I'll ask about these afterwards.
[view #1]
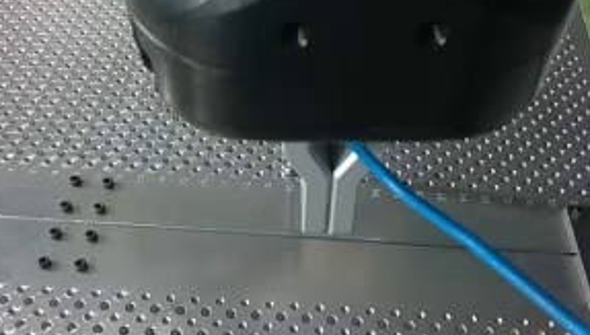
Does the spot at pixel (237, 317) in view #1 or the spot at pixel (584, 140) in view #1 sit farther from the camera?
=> The spot at pixel (584, 140) in view #1, by depth.
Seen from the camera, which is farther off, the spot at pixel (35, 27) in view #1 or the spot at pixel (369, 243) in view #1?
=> The spot at pixel (35, 27) in view #1 is the more distant one.
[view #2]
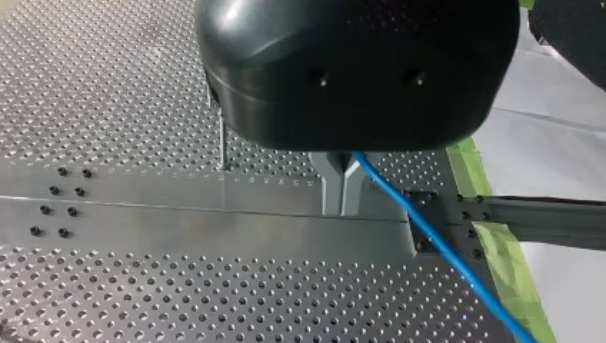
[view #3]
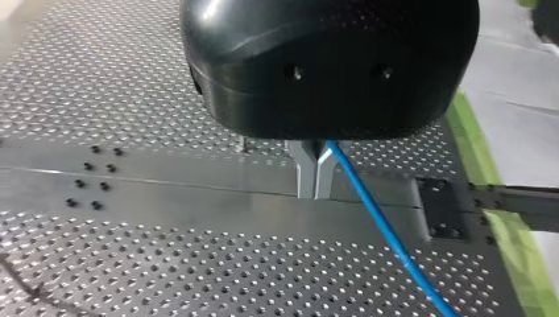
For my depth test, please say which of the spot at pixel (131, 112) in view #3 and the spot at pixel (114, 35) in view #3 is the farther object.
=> The spot at pixel (114, 35) in view #3 is the farther one.
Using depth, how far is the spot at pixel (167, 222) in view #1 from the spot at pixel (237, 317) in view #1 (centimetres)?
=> About 11.3 centimeters apart.
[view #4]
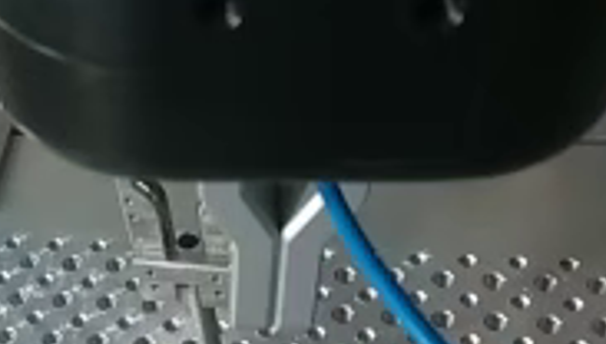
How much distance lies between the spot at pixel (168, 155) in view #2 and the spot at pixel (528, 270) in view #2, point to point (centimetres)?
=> My estimate is 49.1 centimeters.
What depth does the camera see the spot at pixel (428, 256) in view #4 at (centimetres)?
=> It's roughly 43.1 centimeters from the lens.
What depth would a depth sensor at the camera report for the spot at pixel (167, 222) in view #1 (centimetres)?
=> 54.5 centimeters, roughly.
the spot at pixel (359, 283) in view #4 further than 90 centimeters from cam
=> no
